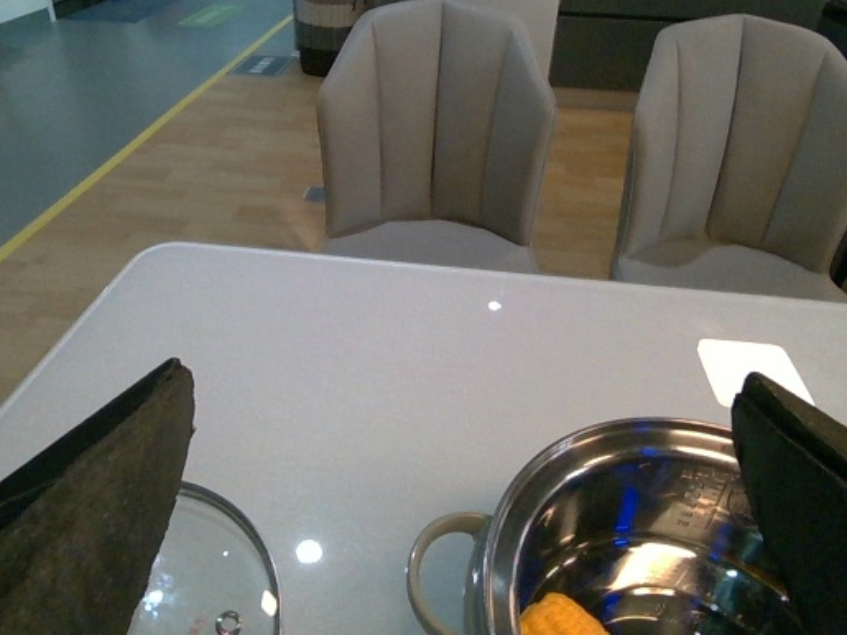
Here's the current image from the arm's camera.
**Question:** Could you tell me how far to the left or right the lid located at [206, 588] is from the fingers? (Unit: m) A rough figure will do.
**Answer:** 0.14 meters to the left

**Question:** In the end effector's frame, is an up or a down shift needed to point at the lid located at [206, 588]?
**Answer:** down

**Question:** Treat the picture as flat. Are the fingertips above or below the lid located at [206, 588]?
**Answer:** above

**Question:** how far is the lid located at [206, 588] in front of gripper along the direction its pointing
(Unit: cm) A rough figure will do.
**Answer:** 19 centimeters

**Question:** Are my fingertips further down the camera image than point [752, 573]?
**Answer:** no

